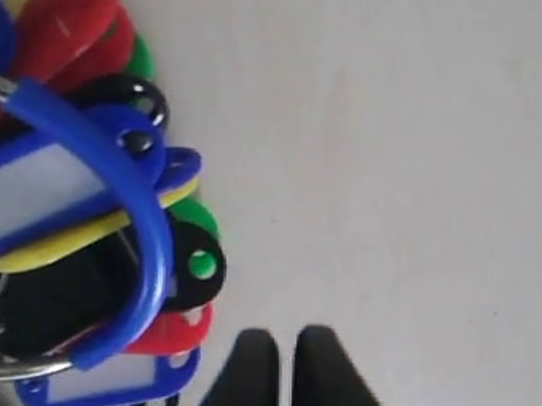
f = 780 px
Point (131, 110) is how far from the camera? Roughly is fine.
About 6 in.
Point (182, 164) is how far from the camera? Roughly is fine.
About 7 in.
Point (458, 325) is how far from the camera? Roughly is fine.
About 9 in.
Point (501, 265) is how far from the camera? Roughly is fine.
About 9 in.
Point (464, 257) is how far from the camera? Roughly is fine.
About 9 in.
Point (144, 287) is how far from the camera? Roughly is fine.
About 6 in.
